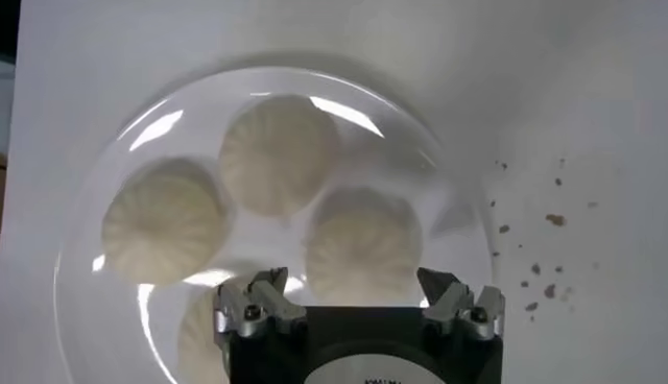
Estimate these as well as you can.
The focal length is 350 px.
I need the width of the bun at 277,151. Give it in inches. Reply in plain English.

To grasp the bun at 277,151, the gripper must open about 3 inches.

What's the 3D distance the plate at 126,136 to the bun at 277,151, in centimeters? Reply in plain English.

Straight-line distance, the plate at 126,136 to the bun at 277,151: 12 centimeters.

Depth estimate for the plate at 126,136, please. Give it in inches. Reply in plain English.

The distance between the lens and the plate at 126,136 is 10 inches.

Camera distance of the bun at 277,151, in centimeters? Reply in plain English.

The bun at 277,151 is at a depth of 23 centimeters.

